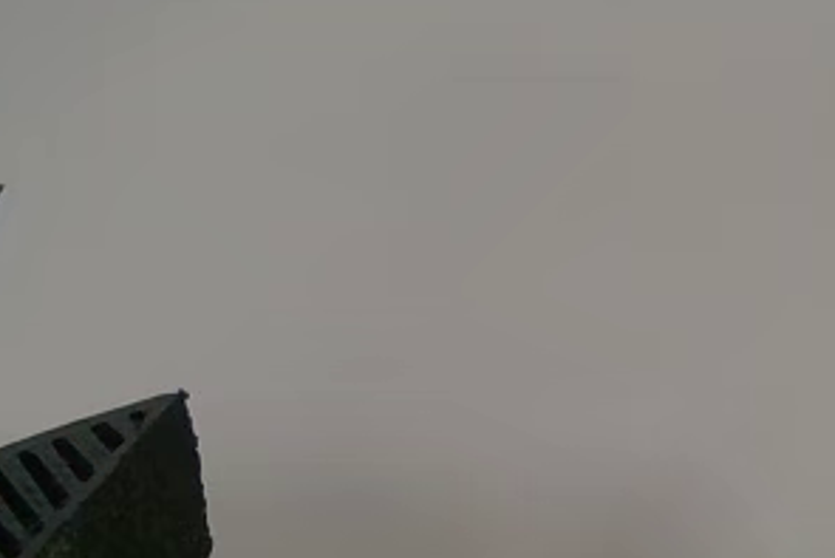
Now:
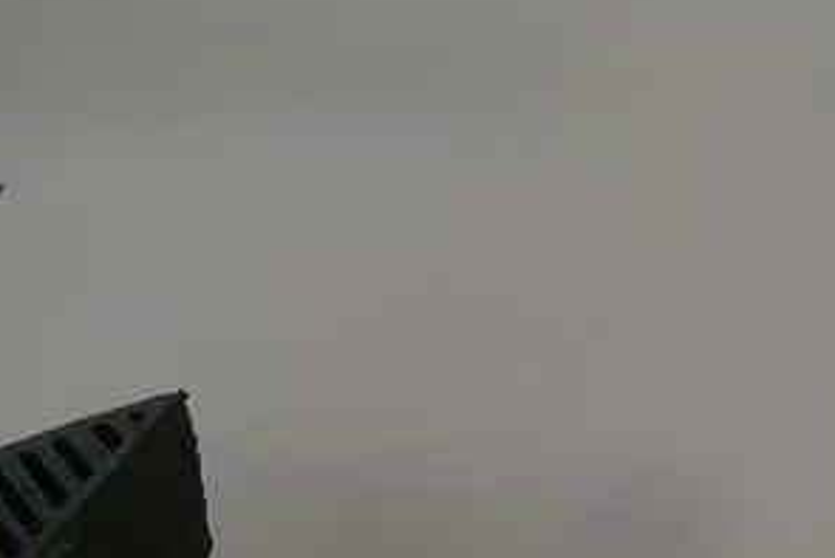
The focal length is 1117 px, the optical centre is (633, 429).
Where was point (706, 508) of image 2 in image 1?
[706, 510]
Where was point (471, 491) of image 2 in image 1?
[471, 492]
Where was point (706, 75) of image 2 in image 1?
[706, 75]
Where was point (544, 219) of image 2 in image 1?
[545, 220]
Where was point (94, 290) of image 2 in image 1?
[94, 290]
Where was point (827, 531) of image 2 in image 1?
[828, 532]
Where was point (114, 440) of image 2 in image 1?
on the gripper
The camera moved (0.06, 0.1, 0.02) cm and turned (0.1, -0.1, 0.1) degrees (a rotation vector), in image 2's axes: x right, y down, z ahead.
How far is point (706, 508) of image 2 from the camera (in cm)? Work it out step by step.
Same point in image 1: (706, 510)
Lens distortion: small
With the camera's turn undone = (706, 510) rotated by (-0.1, 0.1, -0.1) degrees = (708, 512)
Disparity in y = 512 - 508 = 4 px, too small to triangulate
Depth ≈ 32.3 cm
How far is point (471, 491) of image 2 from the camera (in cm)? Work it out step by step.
Same point in image 1: (471, 492)
Lens distortion: small
With the camera's turn undone = (471, 492) rotated by (-0.1, 0.1, -0.1) degrees = (473, 494)
Disparity in y = 494 - 491 = 3 px, too small to triangulate
Depth ≈ 32.7 cm
